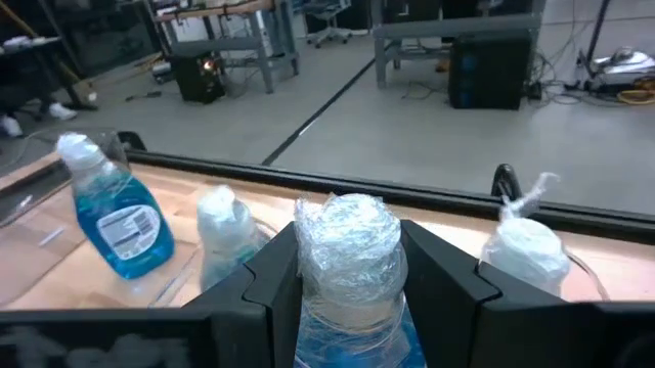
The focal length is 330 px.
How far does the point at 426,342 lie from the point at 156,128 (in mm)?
3408

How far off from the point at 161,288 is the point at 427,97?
2.674m

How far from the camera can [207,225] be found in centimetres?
17.6

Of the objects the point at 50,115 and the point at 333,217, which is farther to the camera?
the point at 50,115

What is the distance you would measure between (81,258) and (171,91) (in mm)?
3982

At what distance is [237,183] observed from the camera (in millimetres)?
509

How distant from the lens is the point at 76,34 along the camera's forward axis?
4.089 meters

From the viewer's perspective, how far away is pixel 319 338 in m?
0.103

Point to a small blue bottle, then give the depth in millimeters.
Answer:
(348, 306), 94 millimeters

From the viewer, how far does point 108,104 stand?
3842 mm

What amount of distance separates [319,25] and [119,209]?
16.219 feet

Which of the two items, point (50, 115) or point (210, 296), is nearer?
point (210, 296)

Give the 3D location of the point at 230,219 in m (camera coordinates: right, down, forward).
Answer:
(-0.051, 0.020, 0.179)

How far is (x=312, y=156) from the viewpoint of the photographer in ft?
7.239

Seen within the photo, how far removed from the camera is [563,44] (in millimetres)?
3022

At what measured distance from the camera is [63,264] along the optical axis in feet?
1.364

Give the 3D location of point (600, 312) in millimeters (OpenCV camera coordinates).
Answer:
(32, 15, 38)

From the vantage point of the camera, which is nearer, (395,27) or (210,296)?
(210,296)
